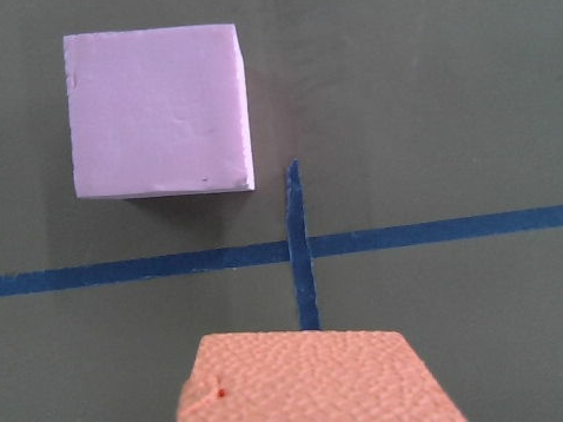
Operator: I'd like the distance from the camera to the pink block at <156, 125>.
Robot: approximately 19.4 cm
Operator: What's the distance to the point at <507, 107> from the camera position?
Robot: approximately 25.6 cm
Operator: From this vantage point, how far off is the orange block at <323, 402>?
Robot: approximately 11.5 cm
